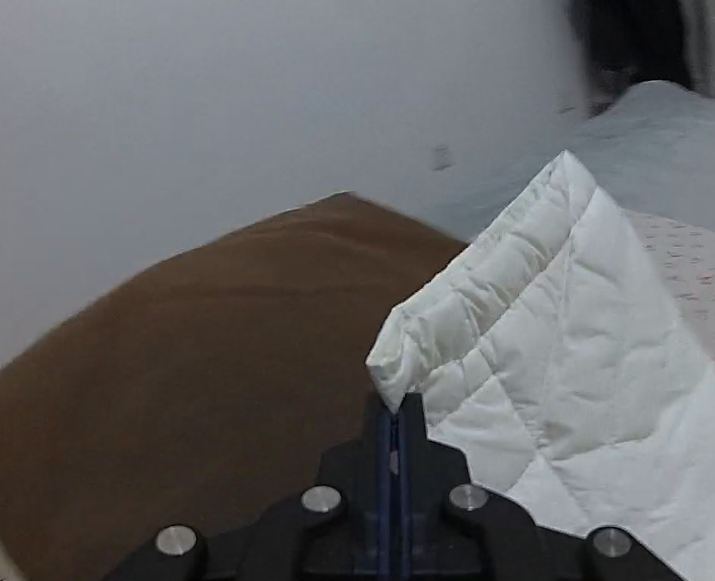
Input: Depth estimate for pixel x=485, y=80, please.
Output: around 4.1ft
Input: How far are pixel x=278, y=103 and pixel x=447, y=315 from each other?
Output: around 3.2ft
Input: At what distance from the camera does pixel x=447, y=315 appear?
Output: around 0.5ft
